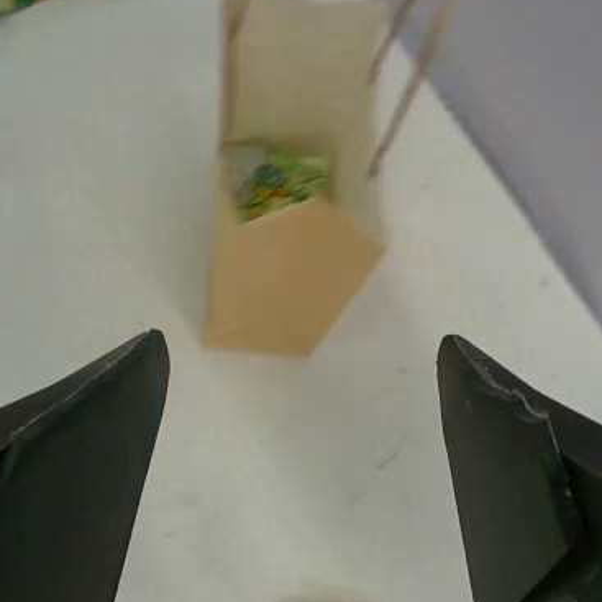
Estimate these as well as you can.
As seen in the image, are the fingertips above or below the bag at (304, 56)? below
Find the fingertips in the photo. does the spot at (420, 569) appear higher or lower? lower
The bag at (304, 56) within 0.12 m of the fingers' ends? no
